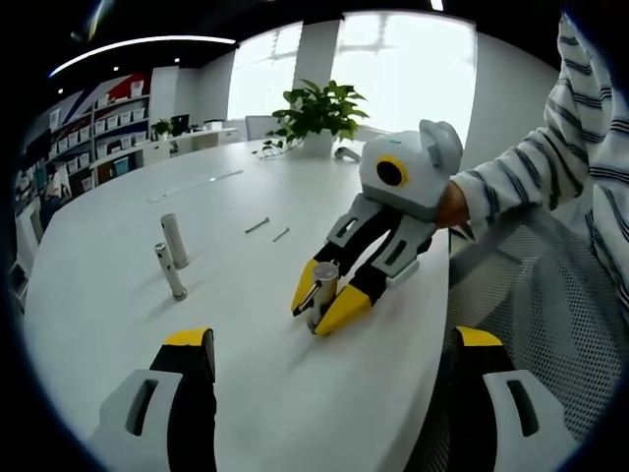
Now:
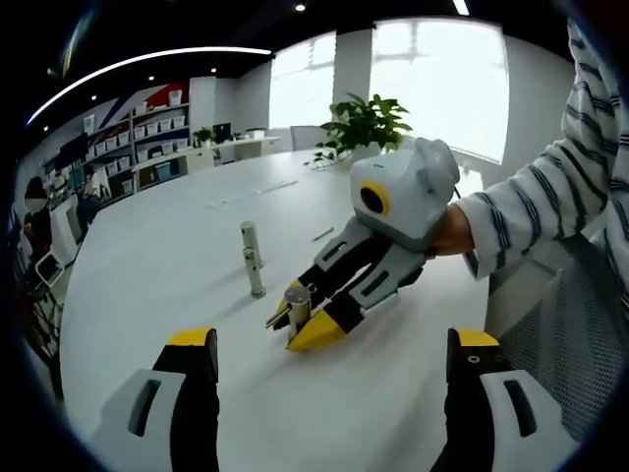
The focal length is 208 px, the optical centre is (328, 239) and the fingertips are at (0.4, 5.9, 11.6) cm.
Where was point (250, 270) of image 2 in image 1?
[165, 269]
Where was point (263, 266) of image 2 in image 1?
[189, 263]
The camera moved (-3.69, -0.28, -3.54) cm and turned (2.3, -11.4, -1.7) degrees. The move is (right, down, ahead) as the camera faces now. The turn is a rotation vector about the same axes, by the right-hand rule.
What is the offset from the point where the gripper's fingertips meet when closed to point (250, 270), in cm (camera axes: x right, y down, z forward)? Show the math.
In image 1: (165, 269)
Lens distortion: too large to triangulate
Depth ≈ 20.8 cm
Right of the camera ≈ -8.2 cm
Down from the camera ≈ 3.2 cm
From the fingertips = (right, down, depth) - fingertips = (-8.2, 3.2, 20.8) - (0.4, 5.9, 11.6) = (-8.6, -2.7, 9.2) cm
If I closed now, would that point be between the fingertips? no
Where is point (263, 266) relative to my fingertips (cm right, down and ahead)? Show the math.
In image 1: (189, 263)
Lens distortion: too large to triangulate
Depth ≈ 27.8 cm
Right of the camera ≈ -8.9 cm
Down from the camera ≈ 3.8 cm
From the fingertips = (right, down, depth) - fingertips = (-8.9, 3.8, 27.8) - (0.4, 5.9, 11.6) = (-9.3, -2.1, 16.2) cm
If I closed now, would that point be between the fingertips? no
